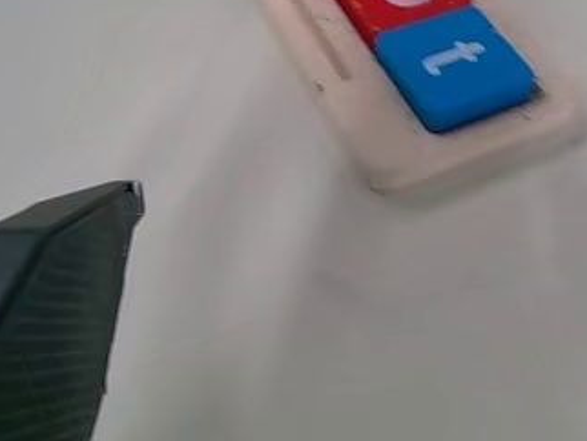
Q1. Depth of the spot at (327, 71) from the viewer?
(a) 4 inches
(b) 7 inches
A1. b

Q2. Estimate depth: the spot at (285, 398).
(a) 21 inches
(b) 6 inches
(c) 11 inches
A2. b

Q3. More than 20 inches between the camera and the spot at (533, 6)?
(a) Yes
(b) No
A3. b

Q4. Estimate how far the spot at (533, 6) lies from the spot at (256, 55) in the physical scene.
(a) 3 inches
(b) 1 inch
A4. a

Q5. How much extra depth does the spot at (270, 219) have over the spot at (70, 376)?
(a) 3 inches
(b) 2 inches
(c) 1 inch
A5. a

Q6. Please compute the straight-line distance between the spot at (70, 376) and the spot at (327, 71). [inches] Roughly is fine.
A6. 5 inches

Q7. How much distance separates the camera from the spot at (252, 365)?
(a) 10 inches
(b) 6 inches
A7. b

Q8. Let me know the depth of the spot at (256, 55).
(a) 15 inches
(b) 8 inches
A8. b

